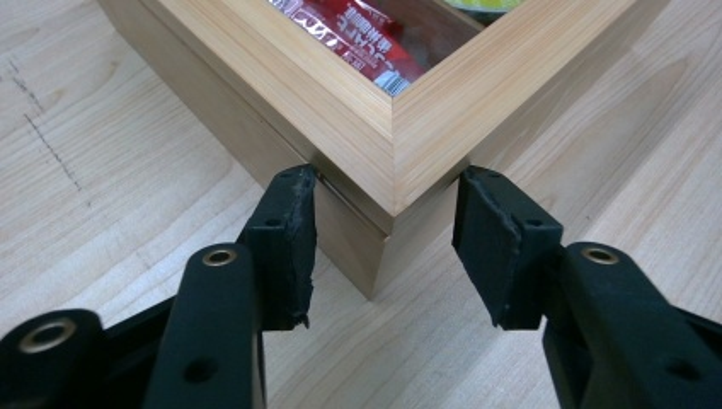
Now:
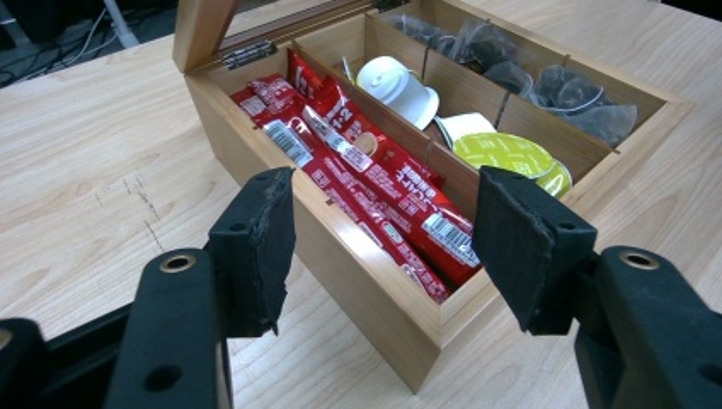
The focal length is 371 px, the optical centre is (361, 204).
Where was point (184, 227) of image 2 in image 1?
[78, 120]
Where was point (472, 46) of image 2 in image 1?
out of view
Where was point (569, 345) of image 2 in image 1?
hidden
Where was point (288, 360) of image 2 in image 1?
hidden
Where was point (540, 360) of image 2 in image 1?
hidden
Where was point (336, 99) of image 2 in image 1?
out of view
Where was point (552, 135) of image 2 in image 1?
out of view
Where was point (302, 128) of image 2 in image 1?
out of view
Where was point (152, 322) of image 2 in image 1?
on the gripper
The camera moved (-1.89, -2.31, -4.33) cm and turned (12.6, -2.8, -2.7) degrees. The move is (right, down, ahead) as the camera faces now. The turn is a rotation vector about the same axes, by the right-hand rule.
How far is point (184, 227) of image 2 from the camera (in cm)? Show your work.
Same point in image 1: (78, 120)
Lens distortion: small
Corrected for the turn = (78, 120) rotated by (-12.6, 2.8, 2.7) degrees = (115, 192)
Parallax in x = 115 - 184 = -69 px
Pixels from centre = 115 - 361 = -246 px
Depth = (focal length × move right - pixels from centre × move ahead) / parallax = (371 × (-1.89) - (-246) × (-4.33)) / (-69) = (-701.19 - 1065.18) / (-69) = -1766.37 / (-69) = 25.6 cm
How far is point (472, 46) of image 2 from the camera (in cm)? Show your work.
Same point in image 1: out of view, so can't triangulate
Depth by eye ≈ 26.9 cm
